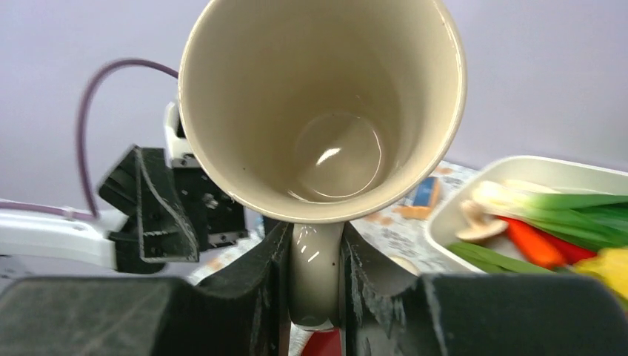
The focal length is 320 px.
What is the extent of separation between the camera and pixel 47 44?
607 mm

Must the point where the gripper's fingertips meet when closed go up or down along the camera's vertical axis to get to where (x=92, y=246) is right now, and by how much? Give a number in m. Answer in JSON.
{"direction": "down", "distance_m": 0.058}

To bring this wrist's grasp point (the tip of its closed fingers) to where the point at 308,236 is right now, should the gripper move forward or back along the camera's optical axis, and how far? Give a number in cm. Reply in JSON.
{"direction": "back", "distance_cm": 3.5}

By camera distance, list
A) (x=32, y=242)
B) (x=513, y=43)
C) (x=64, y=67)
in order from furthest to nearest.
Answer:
(x=64, y=67) → (x=513, y=43) → (x=32, y=242)

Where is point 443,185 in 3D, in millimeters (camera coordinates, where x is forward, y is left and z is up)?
(729, -288, -9)

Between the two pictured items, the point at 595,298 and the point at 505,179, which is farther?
the point at 505,179

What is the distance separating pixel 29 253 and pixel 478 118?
2.488ft

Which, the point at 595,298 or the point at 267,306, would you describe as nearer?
the point at 595,298

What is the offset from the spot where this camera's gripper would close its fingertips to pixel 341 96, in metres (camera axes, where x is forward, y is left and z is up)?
(0.013, -0.013, 0.062)

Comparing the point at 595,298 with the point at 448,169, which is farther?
the point at 448,169

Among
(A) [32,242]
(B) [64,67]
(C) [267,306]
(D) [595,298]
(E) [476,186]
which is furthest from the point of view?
(B) [64,67]

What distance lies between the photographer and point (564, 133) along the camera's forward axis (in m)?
0.522

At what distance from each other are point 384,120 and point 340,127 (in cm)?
2.5

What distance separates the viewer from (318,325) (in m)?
0.117

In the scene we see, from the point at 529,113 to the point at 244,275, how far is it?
630 millimetres

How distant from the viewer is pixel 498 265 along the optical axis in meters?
0.452

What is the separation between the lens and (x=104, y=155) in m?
0.719

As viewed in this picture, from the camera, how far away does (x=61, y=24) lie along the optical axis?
60.7 centimetres

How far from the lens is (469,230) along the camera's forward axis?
0.552 metres

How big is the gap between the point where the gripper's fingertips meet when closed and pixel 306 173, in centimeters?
3.0

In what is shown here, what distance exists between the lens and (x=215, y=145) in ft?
0.345

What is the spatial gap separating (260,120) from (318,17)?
0.049 metres

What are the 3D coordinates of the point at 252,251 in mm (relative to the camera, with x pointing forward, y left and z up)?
(97, 20, -21)

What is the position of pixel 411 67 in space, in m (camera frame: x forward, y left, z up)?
(0.124, -0.037, 0.044)

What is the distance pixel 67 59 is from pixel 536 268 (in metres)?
0.890

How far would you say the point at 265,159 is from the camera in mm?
146

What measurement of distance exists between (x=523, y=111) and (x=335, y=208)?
599 millimetres
